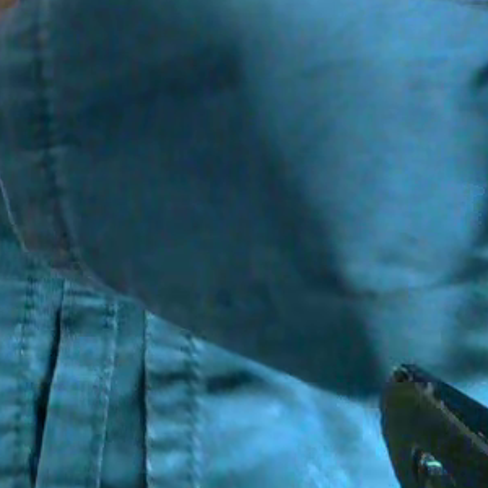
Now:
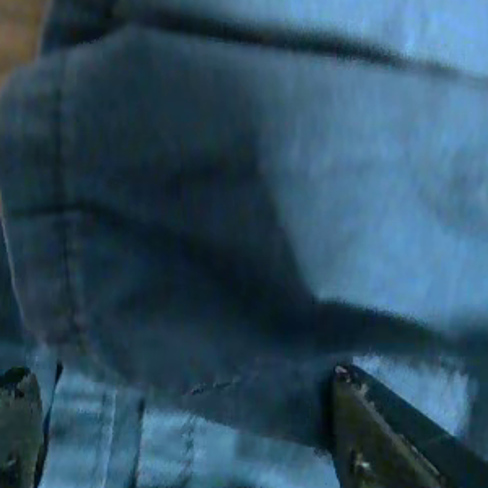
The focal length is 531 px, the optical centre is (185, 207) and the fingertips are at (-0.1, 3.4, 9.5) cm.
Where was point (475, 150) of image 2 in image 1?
[434, 60]
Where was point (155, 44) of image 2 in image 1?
out of view
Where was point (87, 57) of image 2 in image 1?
out of view
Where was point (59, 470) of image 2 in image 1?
[72, 355]
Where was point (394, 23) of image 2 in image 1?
out of view
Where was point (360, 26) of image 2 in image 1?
out of view
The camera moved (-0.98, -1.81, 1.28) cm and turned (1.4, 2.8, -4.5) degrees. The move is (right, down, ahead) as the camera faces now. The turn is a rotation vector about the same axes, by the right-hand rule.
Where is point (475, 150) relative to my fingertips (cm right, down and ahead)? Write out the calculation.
In image 1: (434, 60)
Lens distortion: small
With the camera's turn undone = (434, 60) rotated by (-1.4, -2.8, 4.5) degrees = (412, 95)
Disparity in x = 412 − 475 = -63 px
Pixels from centre = 412 − 185 = 227 px
Depth = (focal length × move right − pixels from centre × move ahead) ÷ disparity = (531 × (-0.98) − 227 × 1.28) ÷ (-63) = (-520.38 − 290.56) ÷ (-63) = -810.94 ÷ (-63) = 12.9 cm
Right of the camera = (x − centre x) × depth ÷ focal length = (475 − 185) × 12.9 ÷ 531 = 7.0 cm
Down from the camera = (y − centre y) × depth ÷ focal length = (150 − 207) × 12.9 ÷ 531 = -1.4 cm
From the fingertips = (right, down, depth) − fingertips = (7.0, -1.4, 12.9) − (-0.1, 3.4, 9.5) = (7.1, -4.8, 3.4) cm
Between the fingers? no
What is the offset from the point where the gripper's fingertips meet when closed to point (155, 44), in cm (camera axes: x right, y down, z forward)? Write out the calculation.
In image 1: out of view, so can't triangulate
Depth ≈ 10.6 cm
Right of the camera = (x − centre x) × depth ÷ focal length = (155 − 185) × 10.6 ÷ 531 = -0.6 cm
Down from the camera = (y − centre y) × depth ÷ focal length = (44 − 207) × 10.6 ÷ 531 = -3.3 cm
From the fingertips = (right, down, depth) − fingertips = (-0.6, -3.3, 10.6) − (-0.1, 3.4, 9.5) = (-0.5, -6.7, 1.1) cm
Between the fingers? no
